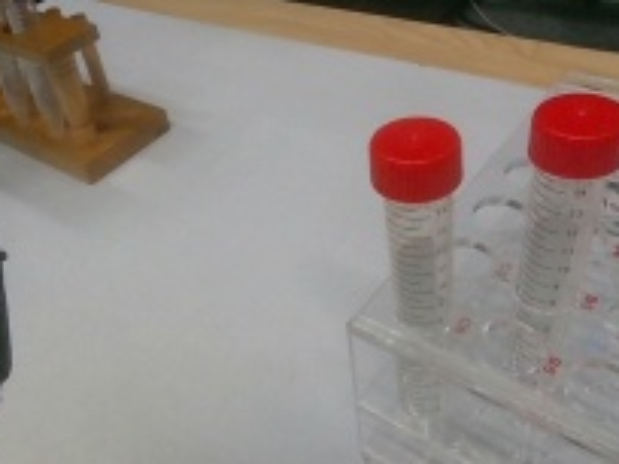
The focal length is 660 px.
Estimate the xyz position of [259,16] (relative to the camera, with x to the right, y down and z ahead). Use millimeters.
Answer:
(-45, -191, 578)

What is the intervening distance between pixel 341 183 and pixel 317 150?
0.035 m

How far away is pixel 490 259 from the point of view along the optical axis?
0.202 meters

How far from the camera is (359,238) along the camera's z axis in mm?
318

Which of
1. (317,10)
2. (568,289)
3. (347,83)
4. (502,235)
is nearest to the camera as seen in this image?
(568,289)

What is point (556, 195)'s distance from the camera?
0.521ft

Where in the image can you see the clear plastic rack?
(590, 307)

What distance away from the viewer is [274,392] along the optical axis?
25.7 centimetres

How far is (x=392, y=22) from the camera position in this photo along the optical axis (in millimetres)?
537

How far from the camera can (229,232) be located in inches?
13.07

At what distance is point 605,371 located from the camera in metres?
0.168

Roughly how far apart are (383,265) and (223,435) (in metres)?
0.106

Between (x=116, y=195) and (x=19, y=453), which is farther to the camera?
(x=116, y=195)

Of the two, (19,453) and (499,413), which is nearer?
(499,413)

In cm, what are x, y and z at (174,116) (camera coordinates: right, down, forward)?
(-8.9, -7.6, 42.5)

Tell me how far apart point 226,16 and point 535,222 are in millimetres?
477

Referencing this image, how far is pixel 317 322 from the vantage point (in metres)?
0.281

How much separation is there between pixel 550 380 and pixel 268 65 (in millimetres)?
346
